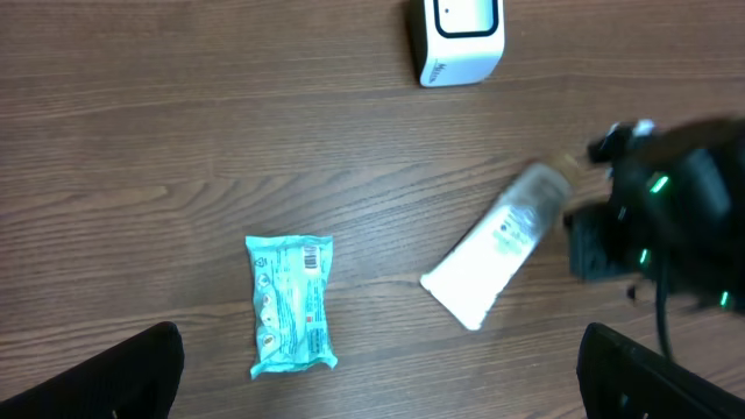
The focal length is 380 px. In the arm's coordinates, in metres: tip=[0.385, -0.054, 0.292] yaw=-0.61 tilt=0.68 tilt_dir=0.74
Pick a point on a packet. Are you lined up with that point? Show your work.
Packet: pixel (291, 305)
Where the gripper would land if lowered vertically: (320, 304)
Error right in the image ~ -0.027 m
Error up in the image ~ 0.000 m
Image right, in the arm's axes = (cos(yaw), sin(yaw)) = (cos(-0.61), sin(-0.61)) = (0.820, -0.573)
Image up, in the arm's axes = (-sin(yaw), cos(yaw)) = (0.573, 0.820)
Move = error right * image right + error up * image up = -0.027 * (0.820, -0.573) + 0.000 * (0.573, 0.820) = (-0.022, 0.015) m
New position = tip + move = (0.385, -0.054) + (-0.022, 0.015) = (0.363, -0.039) m
Distance to move = sqrt((-0.022)**2 + 0.015**2) = 0.027 m
Lined up (within 0.02 m)? 0.027 >= 0.02, so no
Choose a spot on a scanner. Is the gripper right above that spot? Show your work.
Scanner: pixel (458, 42)
Where the gripper would land if lowered vertically: (320, 304)
Error right in the image ~ 0.128 m
Error up in the image ~ 0.267 m
Image right, in the arm's axes = (cos(yaw), sin(yaw)) = (cos(-0.61), sin(-0.61)) = (0.820, -0.573)
Image up, in the arm's axes = (-sin(yaw), cos(yaw)) = (0.573, 0.820)
Move = error right * image right + error up * image up = 0.128 * (0.820, -0.573) + 0.267 * (0.573, 0.820) = (0.258, 0.146) m
New position = tip + move = (0.385, -0.054) + (0.258, 0.146) = (0.643, 0.092) m
Distance to move = sqrt(0.258**2 + 0.146**2) = 0.296 m
Lined up (within 0.02 m)? 0.296 >= 0.02, so no
